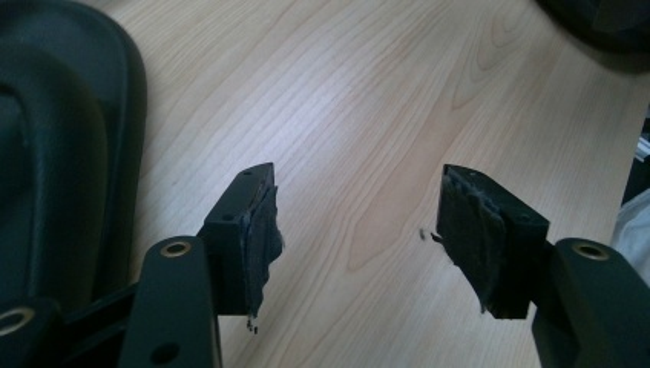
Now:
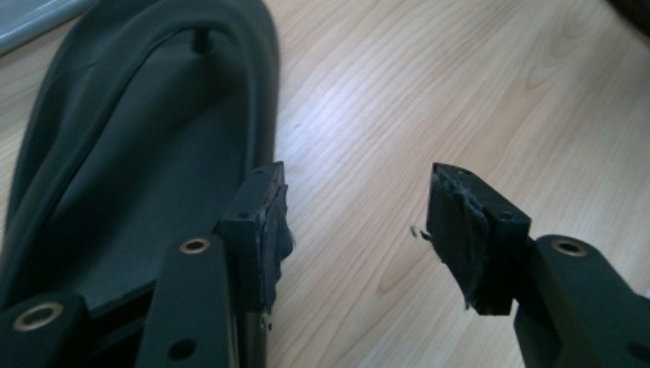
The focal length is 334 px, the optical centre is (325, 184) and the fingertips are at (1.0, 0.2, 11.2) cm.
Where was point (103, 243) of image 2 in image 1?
out of view
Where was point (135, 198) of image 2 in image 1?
out of view
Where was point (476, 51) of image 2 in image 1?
[394, 69]
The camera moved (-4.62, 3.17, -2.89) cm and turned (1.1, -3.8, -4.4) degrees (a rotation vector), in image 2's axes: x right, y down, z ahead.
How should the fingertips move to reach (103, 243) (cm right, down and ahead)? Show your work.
Match in image 1: out of view, so can't triangulate
Depth: about 14.8 cm
Right of the camera = (x - centre x) * depth / focal length = (103 - 325) * 14.8 / 334 = -9.8 cm
Down from the camera = (y - centre y) * depth / focal length = (243 - 184) * 14.8 / 334 = 2.6 cm
Offset = (right, down, depth) - fingertips = (-9.8, 2.6, 14.8) - (1.0, 0.2, 11.2) = (-10.8, 2.4, 3.6) cm
If I closed now, would that point be between the fingertips? no
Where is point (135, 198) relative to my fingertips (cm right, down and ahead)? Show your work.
Match in image 1: out of view, so can't triangulate
Depth: about 16.2 cm
Right of the camera = (x - centre x) * depth / focal length = (135 - 325) * 16.2 / 334 = -9.2 cm
Down from the camera = (y - centre y) * depth / focal length = (198 - 184) * 16.2 / 334 = 0.7 cm
Offset = (right, down, depth) - fingertips = (-9.2, 0.7, 16.2) - (1.0, 0.2, 11.2) = (-10.2, 0.5, 5.0) cm
If I closed now, would that point be between the fingertips? no
